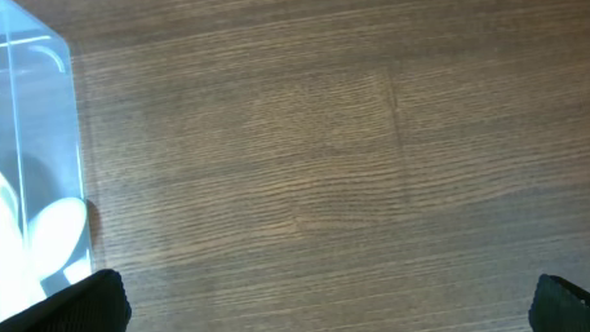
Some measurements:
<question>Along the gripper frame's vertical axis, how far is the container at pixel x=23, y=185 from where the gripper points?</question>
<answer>Move the gripper 0.068 m down.</answer>
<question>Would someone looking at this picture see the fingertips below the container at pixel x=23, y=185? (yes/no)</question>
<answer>Yes.</answer>
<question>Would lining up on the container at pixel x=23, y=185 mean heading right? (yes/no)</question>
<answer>no</answer>
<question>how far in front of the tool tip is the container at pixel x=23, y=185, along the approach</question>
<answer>Looks like 0.159 m.</answer>
